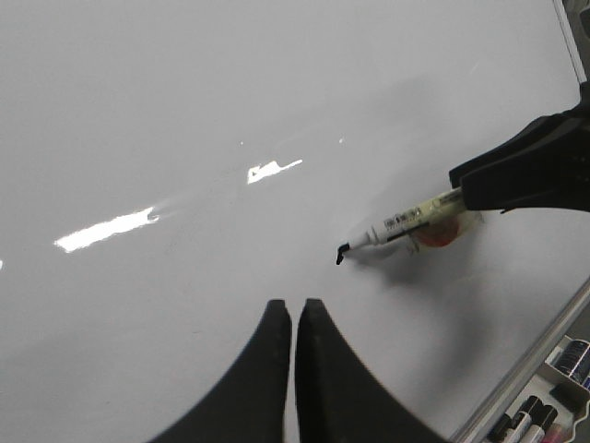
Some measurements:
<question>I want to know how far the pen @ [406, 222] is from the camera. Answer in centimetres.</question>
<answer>28.1 cm</answer>
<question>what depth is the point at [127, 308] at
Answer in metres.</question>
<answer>0.204 m</answer>
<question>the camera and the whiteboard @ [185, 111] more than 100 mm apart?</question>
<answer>yes</answer>
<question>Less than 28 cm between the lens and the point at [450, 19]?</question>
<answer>no</answer>
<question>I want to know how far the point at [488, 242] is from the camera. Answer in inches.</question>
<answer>14.7 in</answer>
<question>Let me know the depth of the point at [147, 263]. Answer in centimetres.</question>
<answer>21.2 cm</answer>
